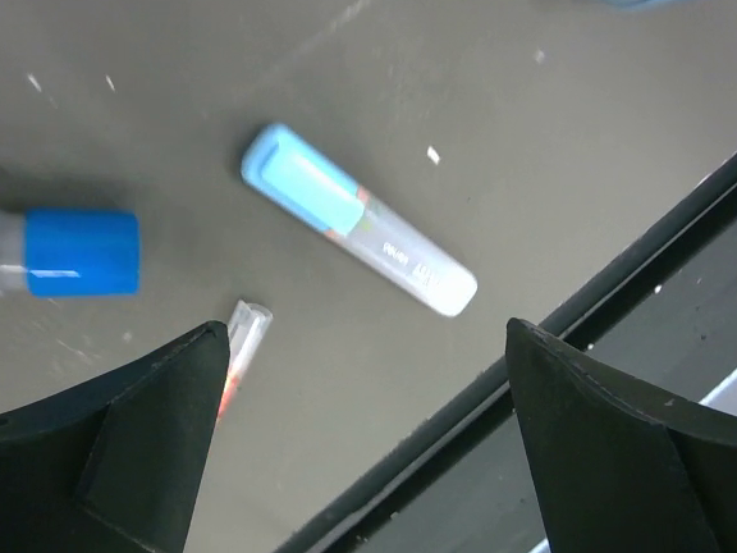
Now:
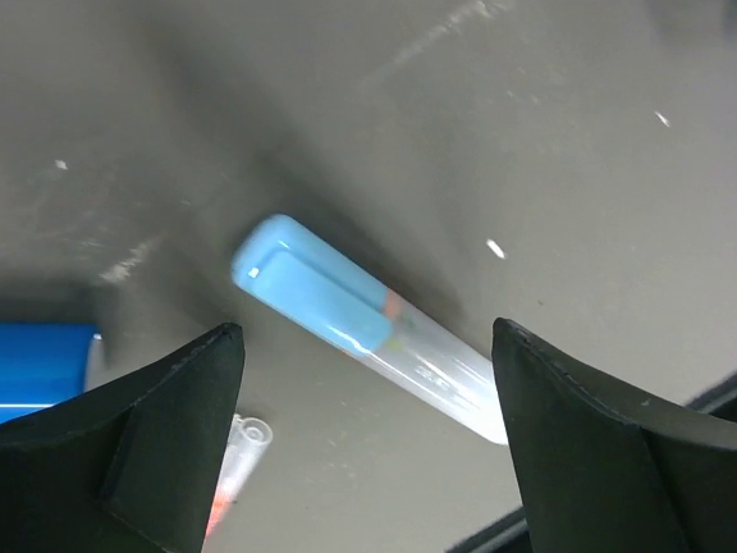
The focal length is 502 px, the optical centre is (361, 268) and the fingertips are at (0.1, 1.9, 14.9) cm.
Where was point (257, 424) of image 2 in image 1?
[259, 308]
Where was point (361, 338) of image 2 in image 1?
[340, 220]
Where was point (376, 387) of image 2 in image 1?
[352, 269]
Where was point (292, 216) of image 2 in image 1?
[286, 124]
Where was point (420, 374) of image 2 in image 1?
[385, 252]
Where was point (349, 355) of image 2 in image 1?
[330, 238]
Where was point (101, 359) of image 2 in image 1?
[146, 246]
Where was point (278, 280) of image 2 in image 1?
[278, 172]
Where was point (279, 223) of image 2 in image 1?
[277, 129]
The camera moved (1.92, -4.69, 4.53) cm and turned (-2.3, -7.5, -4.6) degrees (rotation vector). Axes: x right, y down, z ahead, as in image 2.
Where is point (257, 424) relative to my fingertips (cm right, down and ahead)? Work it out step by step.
Match in image 1: (259, 308)
Lens distortion: small
With the camera's turn undone = (259, 308) rotated by (2.3, 7.5, 4.6) degrees = (324, 282)
Disparity in y = 282 - 424 = -142 px
Pixels from centre = 282 - 268 = 14 px
Depth = (focal length * move down - pixels from centre * move ahead) / disparity = (502 * (-4.69) - 14 * 4.53) / (-142) = (-2354.38 - 63.42) / (-142) = -2417.8 / (-142) = 17.0 cm
Right of the camera = (x - centre x) * depth / focal length = (257 - 361) * 17.0 / 502 = -3.5 cm
Down from the camera = (y - centre y) * depth / focal length = (424 - 268) * 17.0 / 502 = 5.3 cm
From the fingertips = (right, down, depth) - fingertips = (-3.5, 5.3, 17.0) - (0.1, 1.9, 14.9) = (-3.6, 3.4, 2.1) cm
Would the fingertips close on that exact spot? no
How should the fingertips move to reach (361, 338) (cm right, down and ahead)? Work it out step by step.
Match in image 1: (340, 220)
Lens distortion: small
With the camera's turn undone = (340, 220) rotated by (2.3, 7.5, 4.6) degrees = (411, 200)
Disparity in y = 200 - 338 = -138 px
Pixels from centre = 200 - 268 = -68 px
Depth = (focal length * move down - pixels from centre * move ahead) / disparity = (502 * (-4.69) - (-68) * 4.53) / (-138) = (-2354.38 - (-308.04)) / (-138) = -2046.34 / (-138) = 14.8 cm
Right of the camera = (x - centre x) * depth / focal length = (361 - 361) * 14.8 / 502 = 0.0 cm
Down from the camera = (y - centre y) * depth / focal length = (338 - 268) * 14.8 / 502 = 2.1 cm
From the fingertips = (right, down, depth) - fingertips = (0.0, 2.1, 14.8) - (0.1, 1.9, 14.9) = (-0.1, 0.2, -0.1) cm
Would the fingertips close on that exact spot? yes
